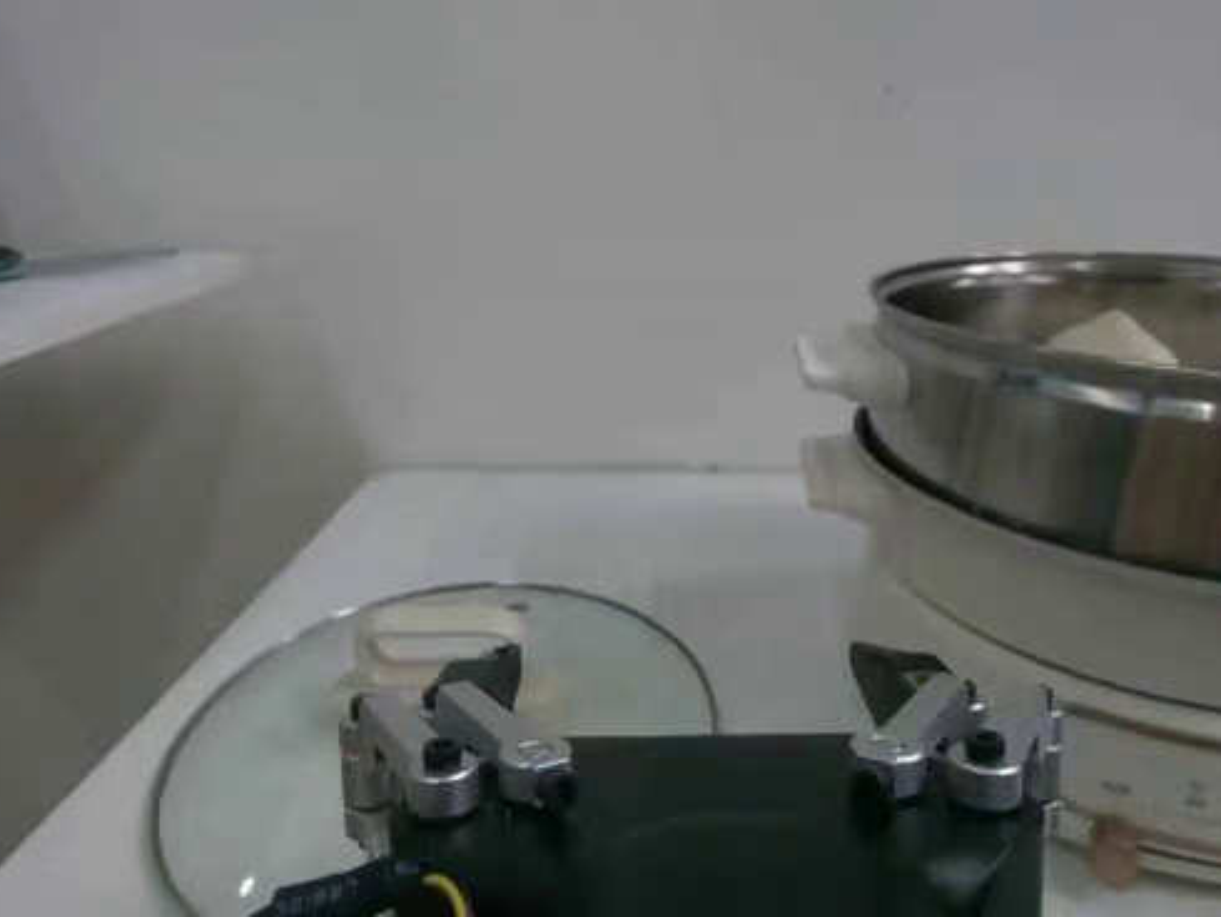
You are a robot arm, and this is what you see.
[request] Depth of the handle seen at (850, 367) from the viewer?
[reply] Roughly 0.372 m.
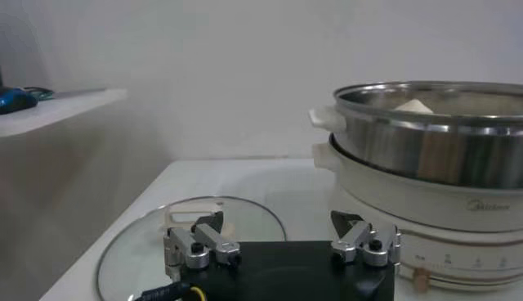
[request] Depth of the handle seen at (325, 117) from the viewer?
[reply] Roughly 0.371 m.
